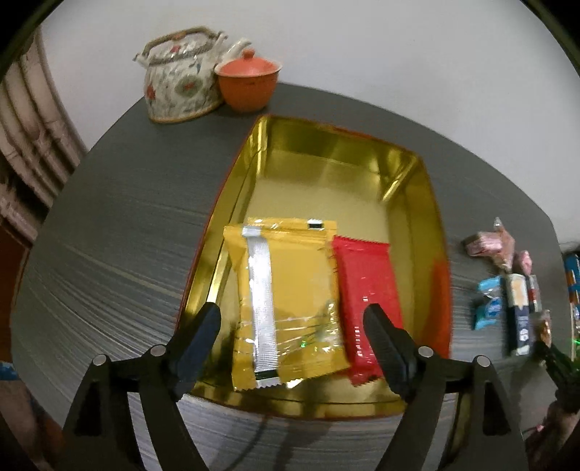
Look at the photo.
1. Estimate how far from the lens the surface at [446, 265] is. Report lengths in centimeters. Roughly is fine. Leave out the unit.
14
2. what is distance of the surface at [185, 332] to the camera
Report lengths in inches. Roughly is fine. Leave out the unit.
3
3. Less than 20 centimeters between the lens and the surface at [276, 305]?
yes
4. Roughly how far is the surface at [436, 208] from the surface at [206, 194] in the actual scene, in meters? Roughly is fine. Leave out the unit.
0.22
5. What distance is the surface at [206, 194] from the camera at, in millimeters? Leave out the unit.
205
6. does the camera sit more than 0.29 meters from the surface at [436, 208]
no
